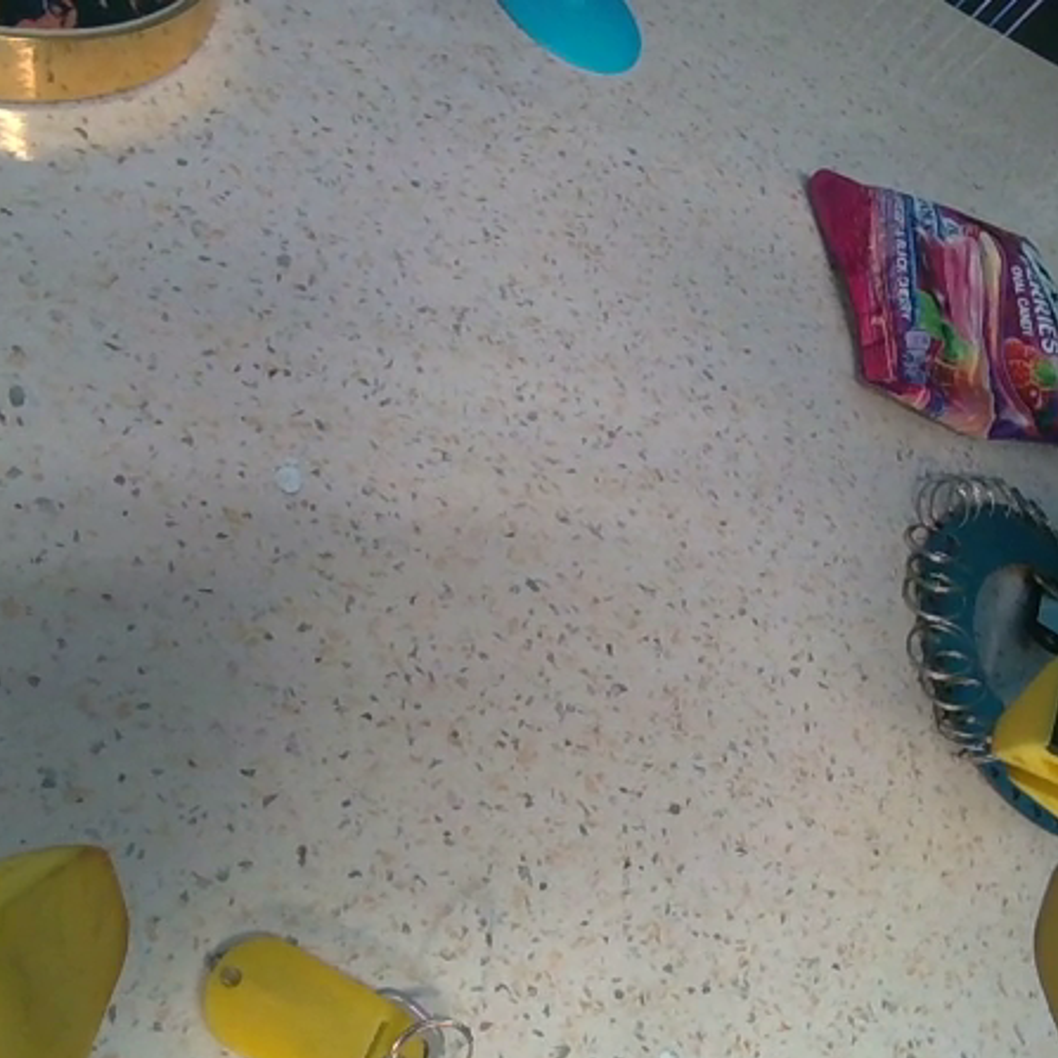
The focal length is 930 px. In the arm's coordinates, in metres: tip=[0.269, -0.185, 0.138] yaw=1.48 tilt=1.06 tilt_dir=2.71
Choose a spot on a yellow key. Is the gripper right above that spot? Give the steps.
Yellow key: pixel (306, 1023)
Where the gripper would land: (267, 979)
Error right in the picture: about 0.009 m
Error up in the picture: about -0.008 m
Picture right, in the arm's axes = (cos(yaw), sin(yaw)) = (cos(1.48), sin(1.48)) = (0.091, 0.996)
Picture up, in the arm's axes = (-sin(yaw), cos(yaw)) = (-0.996, 0.091)
Move = error right * picture right + error up * picture up = 0.009 * (0.091, 0.996) + (-0.008) * (-0.996, 0.091) = (0.009, 0.008) m
Target = tip + move = (0.269, -0.185) + (0.009, 0.008) = (0.278, -0.177) m
Length of the move = sqrt(0.009^2 + 0.008^2) = 0.012 m
Lined up (within 0.02 m)? 0.012 < 0.02, so yes
